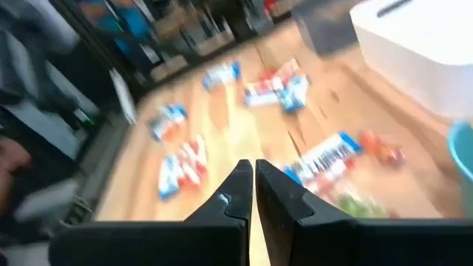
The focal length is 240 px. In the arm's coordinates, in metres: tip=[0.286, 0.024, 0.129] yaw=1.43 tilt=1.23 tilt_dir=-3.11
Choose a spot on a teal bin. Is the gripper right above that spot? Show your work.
Teal bin: pixel (460, 134)
Going straight down, the gripper lands: below the image
Offset right in the image ≈ 0.110 m
Offset up in the image ≈ 0.040 m
Image right, in the arm's axes = (cos(yaw), sin(yaw)) = (cos(1.43), sin(1.43)) = (0.140, 0.990)
Image up, in the arm's axes = (-sin(yaw), cos(yaw)) = (-0.990, 0.140)
Move = offset right * image right + offset up * image up = 0.110 * (0.140, 0.990) + 0.040 * (-0.990, 0.140) = (-0.024, 0.114) m
Goal = tip + move = (0.286, 0.024) + (-0.024, 0.114) = (0.262, 0.138) m
Distance to move = sqrt((-0.024)^2 + 0.114^2) = 0.116 m
Lined up (within 0.02 m)? 0.116 >= 0.02, so no
